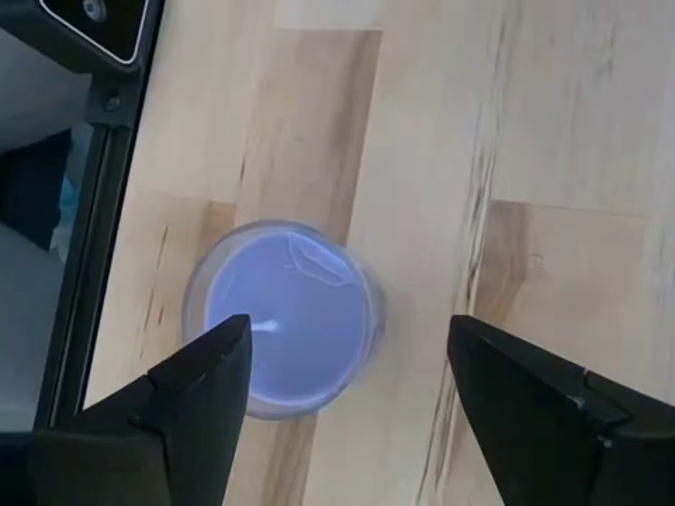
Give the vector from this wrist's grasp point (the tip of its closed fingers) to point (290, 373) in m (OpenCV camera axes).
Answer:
(-0.018, 0.014, 0.013)

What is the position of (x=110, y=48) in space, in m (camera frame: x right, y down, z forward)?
(-0.084, -0.075, 0.162)

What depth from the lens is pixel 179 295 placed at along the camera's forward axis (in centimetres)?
17.2

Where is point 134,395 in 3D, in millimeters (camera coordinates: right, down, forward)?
(-30, 21, 64)

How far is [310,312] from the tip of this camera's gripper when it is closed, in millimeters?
20

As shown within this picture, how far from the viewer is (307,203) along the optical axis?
16.4cm

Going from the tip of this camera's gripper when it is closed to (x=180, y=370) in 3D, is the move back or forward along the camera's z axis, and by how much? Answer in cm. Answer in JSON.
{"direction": "back", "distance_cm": 3.6}

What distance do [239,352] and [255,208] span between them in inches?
3.42

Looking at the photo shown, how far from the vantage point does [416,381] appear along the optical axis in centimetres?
14.9

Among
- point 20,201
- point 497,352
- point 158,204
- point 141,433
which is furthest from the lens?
point 20,201

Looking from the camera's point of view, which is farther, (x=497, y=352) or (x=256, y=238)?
(x=256, y=238)

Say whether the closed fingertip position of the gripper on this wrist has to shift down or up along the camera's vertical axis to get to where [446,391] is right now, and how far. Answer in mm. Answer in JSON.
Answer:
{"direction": "down", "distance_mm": 25}

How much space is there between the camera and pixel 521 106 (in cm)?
15.0

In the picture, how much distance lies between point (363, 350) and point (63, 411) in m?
0.138

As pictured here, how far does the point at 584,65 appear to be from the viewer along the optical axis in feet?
0.483

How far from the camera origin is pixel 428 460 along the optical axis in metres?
0.145

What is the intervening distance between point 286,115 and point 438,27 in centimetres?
6.1

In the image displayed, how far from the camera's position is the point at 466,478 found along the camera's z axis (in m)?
0.142

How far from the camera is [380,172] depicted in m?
0.159

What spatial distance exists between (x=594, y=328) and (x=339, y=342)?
78 millimetres

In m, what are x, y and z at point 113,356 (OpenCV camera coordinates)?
(-0.090, 0.041, 0.177)

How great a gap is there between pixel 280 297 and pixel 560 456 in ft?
0.255

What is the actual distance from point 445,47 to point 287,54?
0.190ft

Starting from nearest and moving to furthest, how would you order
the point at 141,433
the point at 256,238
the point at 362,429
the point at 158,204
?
the point at 141,433, the point at 256,238, the point at 362,429, the point at 158,204

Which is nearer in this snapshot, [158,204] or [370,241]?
[370,241]

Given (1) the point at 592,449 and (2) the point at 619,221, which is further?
(2) the point at 619,221

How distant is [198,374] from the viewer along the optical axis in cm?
7.2
